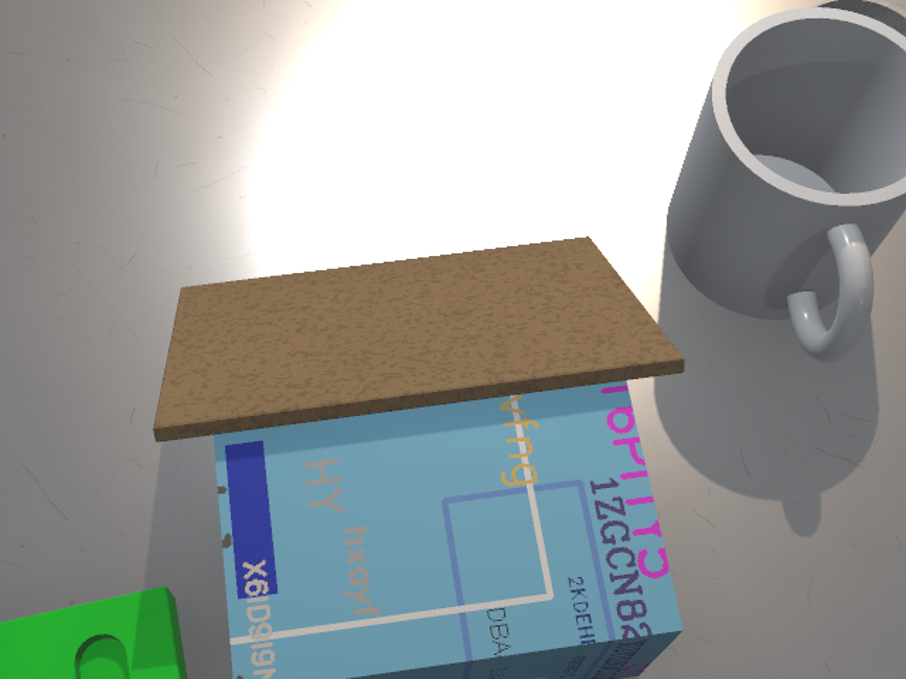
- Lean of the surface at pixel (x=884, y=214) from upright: 1°
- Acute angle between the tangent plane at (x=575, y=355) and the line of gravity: 47°
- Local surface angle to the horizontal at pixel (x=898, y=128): 90°
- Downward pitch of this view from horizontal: 66°
